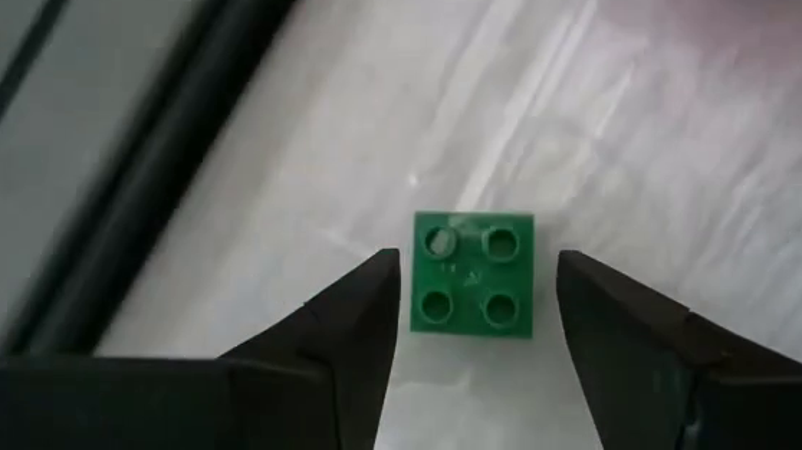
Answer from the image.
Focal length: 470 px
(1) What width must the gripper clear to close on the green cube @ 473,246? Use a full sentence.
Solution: Side to side, the width of the green cube @ 473,246 is about 30 mm.
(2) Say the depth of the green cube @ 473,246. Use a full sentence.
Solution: The camera is separated from the green cube @ 473,246 by 119 mm.
